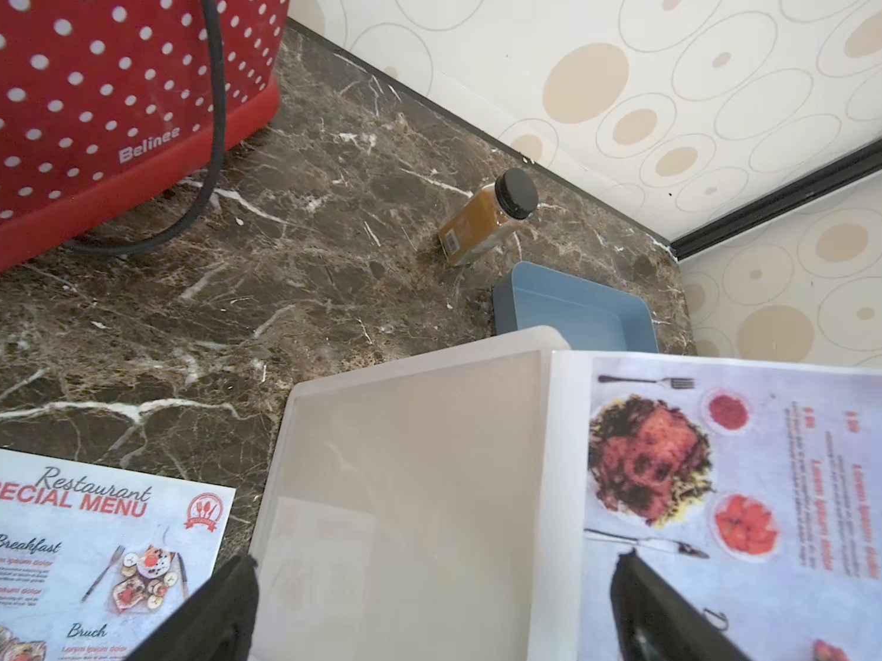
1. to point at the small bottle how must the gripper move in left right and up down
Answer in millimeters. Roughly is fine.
66 right / 41 up
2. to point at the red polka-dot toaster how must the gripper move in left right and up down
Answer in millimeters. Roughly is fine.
175 left / 100 up
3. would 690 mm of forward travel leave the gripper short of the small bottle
No
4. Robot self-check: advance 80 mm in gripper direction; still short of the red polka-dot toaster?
Yes
